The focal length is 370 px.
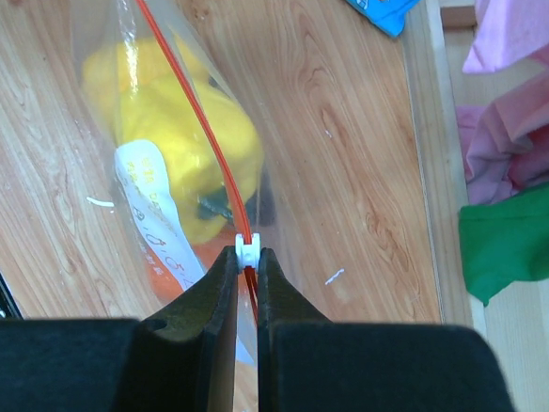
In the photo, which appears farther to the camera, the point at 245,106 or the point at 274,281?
the point at 245,106

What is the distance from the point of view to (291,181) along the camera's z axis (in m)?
0.392

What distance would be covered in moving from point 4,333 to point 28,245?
366mm

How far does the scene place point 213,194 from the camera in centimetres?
16.8

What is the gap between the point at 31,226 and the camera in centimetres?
33.5

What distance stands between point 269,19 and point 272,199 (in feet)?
0.632

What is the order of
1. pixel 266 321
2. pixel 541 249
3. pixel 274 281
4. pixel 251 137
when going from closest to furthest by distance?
pixel 266 321 → pixel 274 281 → pixel 251 137 → pixel 541 249

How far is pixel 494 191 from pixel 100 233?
0.417 meters

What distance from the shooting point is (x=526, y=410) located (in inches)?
17.64

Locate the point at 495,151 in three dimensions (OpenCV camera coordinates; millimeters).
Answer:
(218, -53, 362)

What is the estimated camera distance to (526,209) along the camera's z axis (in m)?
0.262

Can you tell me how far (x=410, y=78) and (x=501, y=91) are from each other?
12.3cm

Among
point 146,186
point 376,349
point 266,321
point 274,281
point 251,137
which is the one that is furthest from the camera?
point 251,137

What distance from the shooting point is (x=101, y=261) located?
0.348m

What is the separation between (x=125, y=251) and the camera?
0.353 m

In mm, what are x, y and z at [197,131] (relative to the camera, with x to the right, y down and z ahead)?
(-34, -33, 162)

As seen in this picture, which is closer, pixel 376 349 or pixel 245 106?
pixel 376 349

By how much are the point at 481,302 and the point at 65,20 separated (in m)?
0.501

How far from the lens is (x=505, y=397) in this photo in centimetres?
3.0

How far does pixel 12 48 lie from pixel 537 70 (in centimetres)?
58.2

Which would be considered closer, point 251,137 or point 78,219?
point 251,137

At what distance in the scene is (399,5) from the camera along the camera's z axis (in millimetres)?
415

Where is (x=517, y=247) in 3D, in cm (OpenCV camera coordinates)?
(18.6, 3.2, 28.1)
